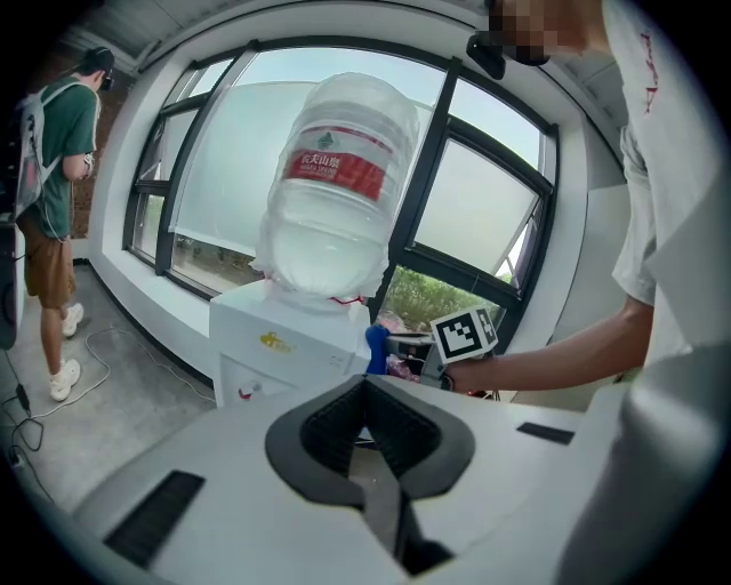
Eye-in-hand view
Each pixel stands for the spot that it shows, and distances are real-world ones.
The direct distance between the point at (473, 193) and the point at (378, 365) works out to 111.7 cm.
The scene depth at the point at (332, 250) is 26.9 cm.
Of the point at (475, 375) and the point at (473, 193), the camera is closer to the point at (475, 375).
